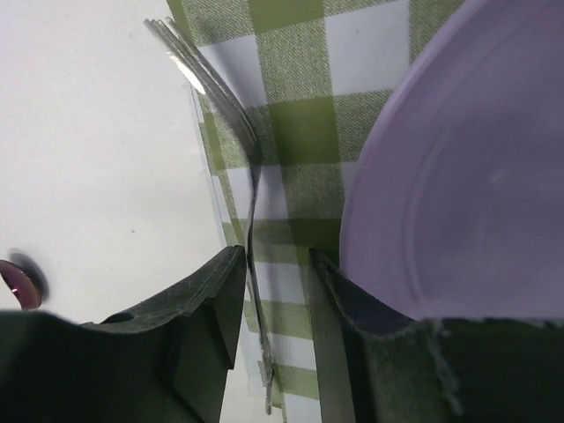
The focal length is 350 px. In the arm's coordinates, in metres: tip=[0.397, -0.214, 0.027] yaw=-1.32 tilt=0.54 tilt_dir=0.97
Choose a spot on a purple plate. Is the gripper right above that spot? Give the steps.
Purple plate: at (458, 194)
Spot straight below the gripper: (282, 243)
Error right in the image ~ 0.064 m
Error up in the image ~ 0.038 m
Image right, in the arm's axes = (cos(yaw), sin(yaw)) = (cos(-1.32), sin(-1.32)) = (0.248, -0.969)
Image up, in the arm's axes = (-sin(yaw), cos(yaw)) = (0.969, 0.248)
Move = error right * image right + error up * image up = 0.064 * (0.248, -0.969) + 0.038 * (0.969, 0.248) = (0.053, -0.053) m
Target = tip + move = (0.397, -0.214) + (0.053, -0.053) = (0.450, -0.267) m
Length of the move = sqrt(0.053**2 + (-0.053)**2) = 0.075 m
Lined up (within 0.02 m)? 0.075 >= 0.02, so no
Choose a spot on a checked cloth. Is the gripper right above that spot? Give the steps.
Checked cloth: at (304, 132)
Spot straight below the gripper: (282, 243)
Error right in the image ~ 0.009 m
Error up in the image ~ 0.051 m
Image right, in the arm's axes = (cos(yaw), sin(yaw)) = (cos(-1.32), sin(-1.32)) = (0.248, -0.969)
Image up, in the arm's axes = (-sin(yaw), cos(yaw)) = (0.969, 0.248)
Move = error right * image right + error up * image up = 0.009 * (0.248, -0.969) + 0.051 * (0.969, 0.248) = (0.052, 0.004) m
Target = tip + move = (0.397, -0.214) + (0.052, 0.004) = (0.449, -0.210) m
Length of the move = sqrt(0.052**2 + 0.004**2) = 0.052 m
Lined up (within 0.02 m)? 0.052 >= 0.02, so no
